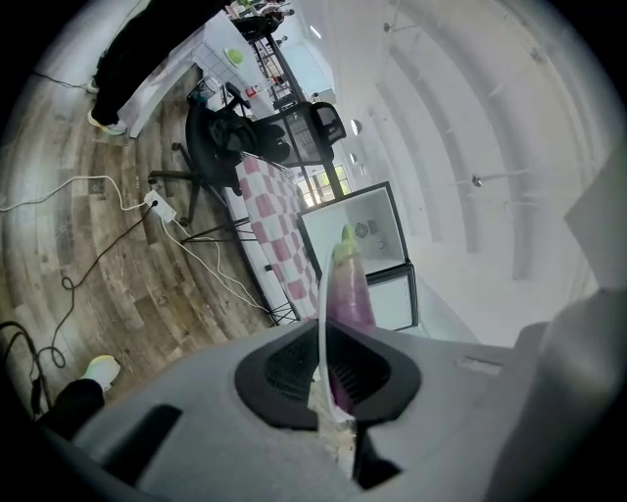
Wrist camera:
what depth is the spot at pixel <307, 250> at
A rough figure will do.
Approx. 81 cm.
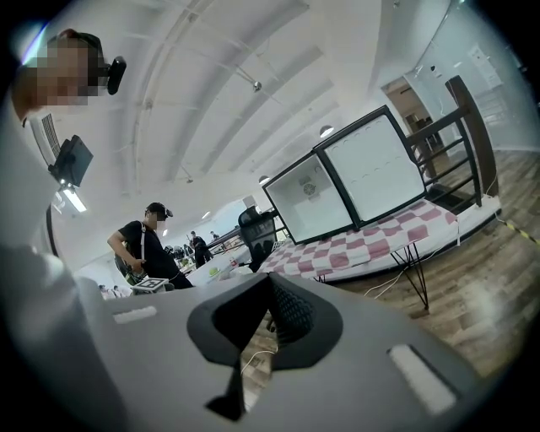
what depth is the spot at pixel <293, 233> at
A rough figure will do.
Approx. 89 cm.
